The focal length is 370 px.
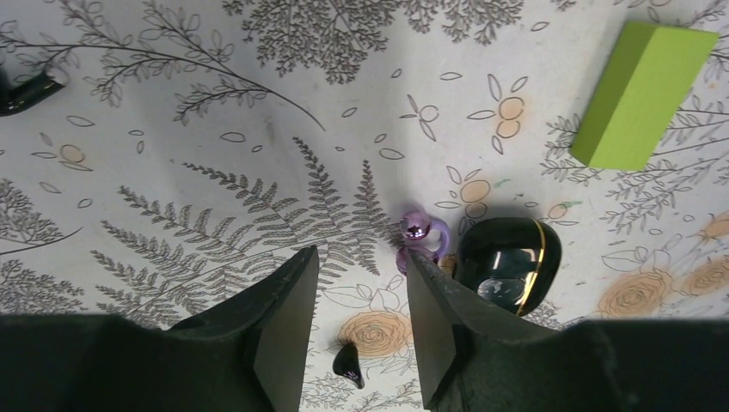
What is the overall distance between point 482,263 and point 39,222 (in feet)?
0.595

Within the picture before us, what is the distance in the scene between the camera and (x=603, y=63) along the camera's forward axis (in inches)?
5.22

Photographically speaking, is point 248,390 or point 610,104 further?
point 610,104

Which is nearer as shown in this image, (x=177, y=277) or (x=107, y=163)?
(x=107, y=163)

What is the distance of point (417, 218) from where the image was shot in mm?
156

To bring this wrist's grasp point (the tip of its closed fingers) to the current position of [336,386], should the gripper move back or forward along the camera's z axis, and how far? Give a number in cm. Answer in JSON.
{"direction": "forward", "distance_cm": 7.8}

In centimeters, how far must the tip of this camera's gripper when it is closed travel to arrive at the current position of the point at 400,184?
3.4

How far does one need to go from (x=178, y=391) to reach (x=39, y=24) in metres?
0.128

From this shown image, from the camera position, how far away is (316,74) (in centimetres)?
12.6

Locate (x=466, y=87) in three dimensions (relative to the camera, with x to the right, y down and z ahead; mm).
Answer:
(36, -44, 133)

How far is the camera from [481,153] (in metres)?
0.148

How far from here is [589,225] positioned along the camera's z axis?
0.570 feet

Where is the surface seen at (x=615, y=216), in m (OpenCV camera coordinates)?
(0.118, 0.003, 0.173)

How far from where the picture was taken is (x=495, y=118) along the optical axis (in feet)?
0.461

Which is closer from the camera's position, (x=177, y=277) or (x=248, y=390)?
(x=248, y=390)

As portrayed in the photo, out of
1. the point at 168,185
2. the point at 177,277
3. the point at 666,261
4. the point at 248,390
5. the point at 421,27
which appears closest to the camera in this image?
the point at 248,390

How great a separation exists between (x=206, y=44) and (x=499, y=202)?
12.8 centimetres

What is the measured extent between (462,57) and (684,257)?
0.167 metres

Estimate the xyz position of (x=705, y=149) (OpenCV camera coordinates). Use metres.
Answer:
(0.145, -0.026, 0.156)

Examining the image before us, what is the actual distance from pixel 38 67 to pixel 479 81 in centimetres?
14.6

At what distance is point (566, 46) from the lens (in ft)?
0.421

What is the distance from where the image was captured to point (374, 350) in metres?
0.210

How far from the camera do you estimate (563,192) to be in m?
0.162

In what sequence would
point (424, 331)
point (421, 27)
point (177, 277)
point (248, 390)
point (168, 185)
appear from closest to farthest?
point (248, 390) → point (424, 331) → point (421, 27) → point (168, 185) → point (177, 277)

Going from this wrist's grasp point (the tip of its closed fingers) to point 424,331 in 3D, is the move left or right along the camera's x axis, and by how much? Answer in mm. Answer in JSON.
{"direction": "right", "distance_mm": 18}

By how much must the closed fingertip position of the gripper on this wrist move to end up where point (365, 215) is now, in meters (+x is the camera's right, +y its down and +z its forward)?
(0.002, -0.017, 0.010)

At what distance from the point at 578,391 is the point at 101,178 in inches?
6.41
